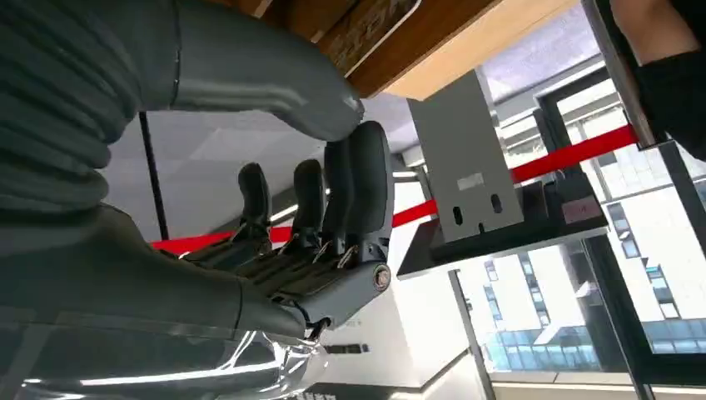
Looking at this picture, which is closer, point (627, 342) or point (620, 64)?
point (620, 64)

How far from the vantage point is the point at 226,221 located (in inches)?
180.44

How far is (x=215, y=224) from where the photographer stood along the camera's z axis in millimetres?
4551

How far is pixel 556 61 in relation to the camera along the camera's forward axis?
257.7cm

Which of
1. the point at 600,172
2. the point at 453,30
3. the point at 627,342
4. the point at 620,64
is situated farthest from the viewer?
the point at 600,172

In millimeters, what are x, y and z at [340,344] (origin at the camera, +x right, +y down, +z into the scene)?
(-127, 1404, 3570)

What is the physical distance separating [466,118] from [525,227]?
324 millimetres

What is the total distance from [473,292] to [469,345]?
0.60m

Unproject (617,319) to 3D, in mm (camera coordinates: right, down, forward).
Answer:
(2029, 897, 2744)

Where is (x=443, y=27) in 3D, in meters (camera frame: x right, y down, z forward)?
(0.035, -0.068, 0.140)

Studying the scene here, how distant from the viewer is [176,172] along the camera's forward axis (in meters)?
2.67

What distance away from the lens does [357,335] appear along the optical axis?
11.174 ft

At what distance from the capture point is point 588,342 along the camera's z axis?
3324 mm

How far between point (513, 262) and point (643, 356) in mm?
1301

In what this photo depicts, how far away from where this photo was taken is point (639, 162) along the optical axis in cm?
321.7

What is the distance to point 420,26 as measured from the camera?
0.15 m

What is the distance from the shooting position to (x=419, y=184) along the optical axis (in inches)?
157.81

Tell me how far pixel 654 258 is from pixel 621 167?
35.22 inches

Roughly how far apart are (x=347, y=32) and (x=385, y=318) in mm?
3250

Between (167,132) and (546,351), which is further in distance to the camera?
(546,351)

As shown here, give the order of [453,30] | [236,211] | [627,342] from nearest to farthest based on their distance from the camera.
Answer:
[453,30] < [627,342] < [236,211]

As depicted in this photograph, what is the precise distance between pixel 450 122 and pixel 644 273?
298.2 cm

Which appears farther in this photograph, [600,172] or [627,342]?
[600,172]
